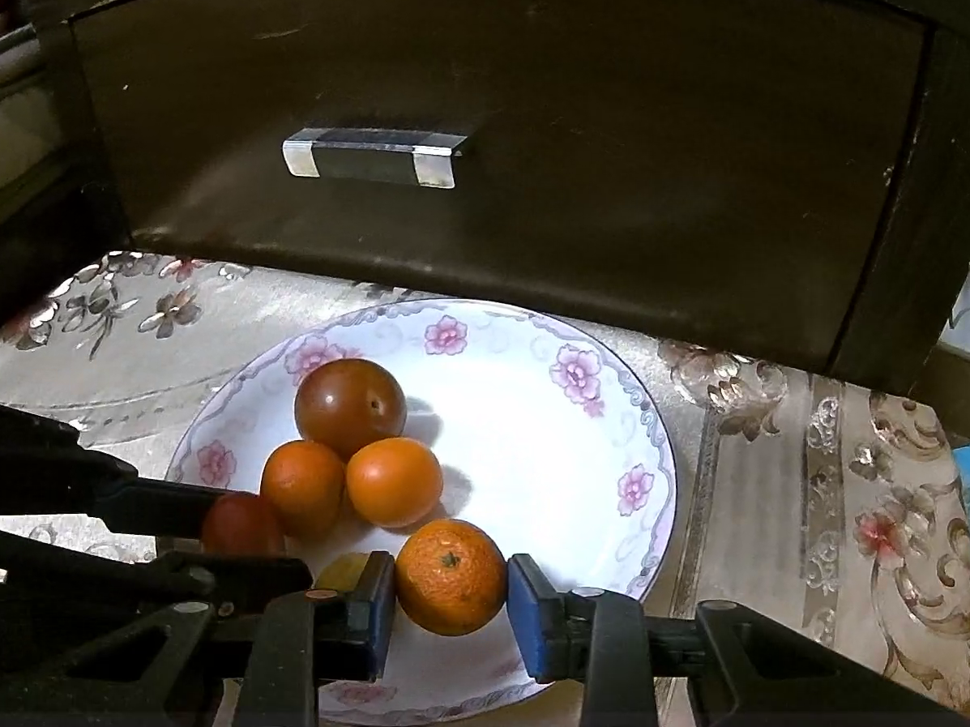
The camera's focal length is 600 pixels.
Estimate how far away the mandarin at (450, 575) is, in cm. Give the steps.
Physical size ~ 2.7 cm
Endpoints: (445, 519), (456, 636)
Apparent size = sqrt((456 - 445)**2 + (636 - 519)**2) = 118 px
Distance from the camera = focal length * physical size / apparent size = 600 * 2.7 / 118 = 13.7 cm
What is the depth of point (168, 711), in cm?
6.0
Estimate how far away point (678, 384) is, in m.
0.248
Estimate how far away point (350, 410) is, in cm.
21.2
